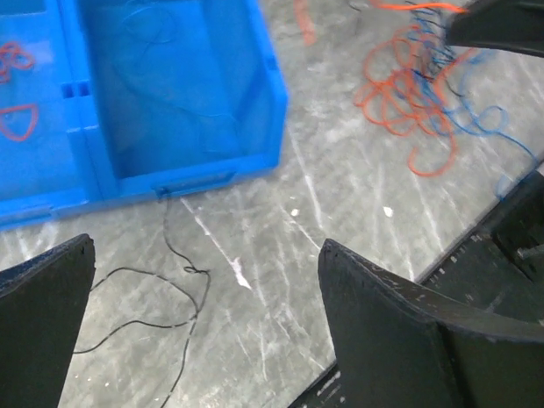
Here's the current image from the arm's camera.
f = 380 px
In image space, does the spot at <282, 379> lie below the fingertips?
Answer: Yes.
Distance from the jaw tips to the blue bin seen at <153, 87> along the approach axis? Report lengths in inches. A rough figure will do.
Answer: Roughly 10 in ahead of the tips.
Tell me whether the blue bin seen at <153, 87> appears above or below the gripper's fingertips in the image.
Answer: The blue bin seen at <153, 87> appears above the gripper's fingertips in the image.
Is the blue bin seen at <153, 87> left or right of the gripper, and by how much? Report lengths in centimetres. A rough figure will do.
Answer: It comes to 7 cm left.
